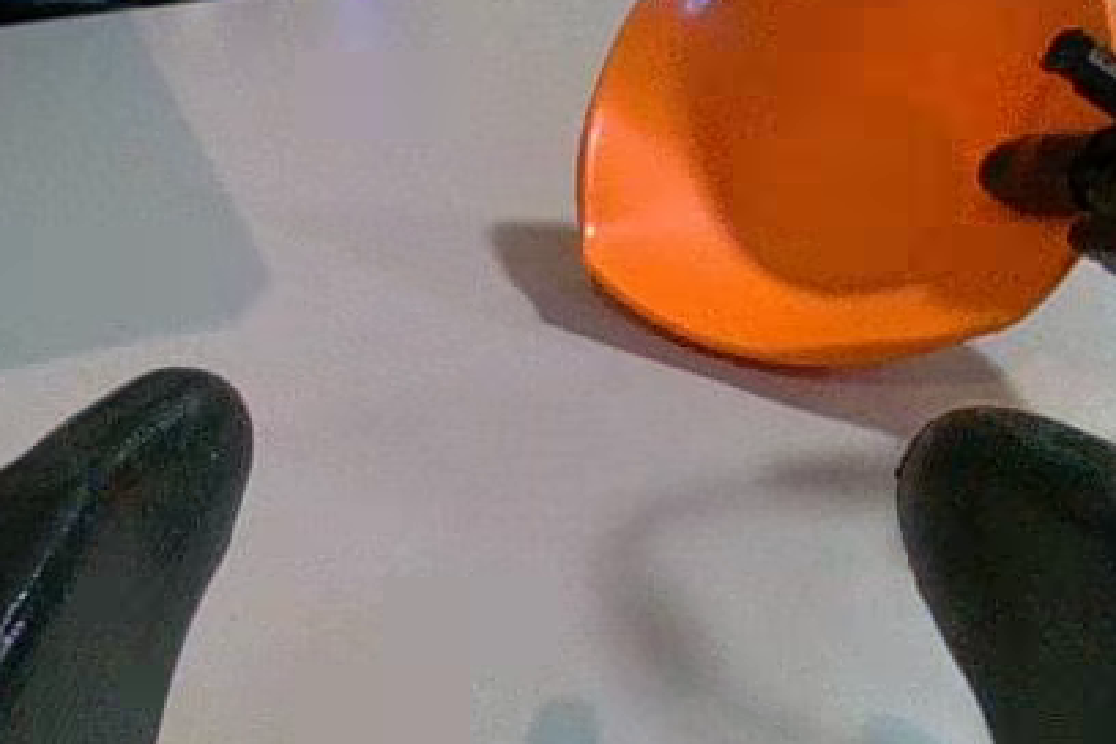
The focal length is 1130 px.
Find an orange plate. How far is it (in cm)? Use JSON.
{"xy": [728, 209], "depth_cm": 44.9}
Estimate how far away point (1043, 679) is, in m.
0.08
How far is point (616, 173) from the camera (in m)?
0.45
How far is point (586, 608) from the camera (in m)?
0.28
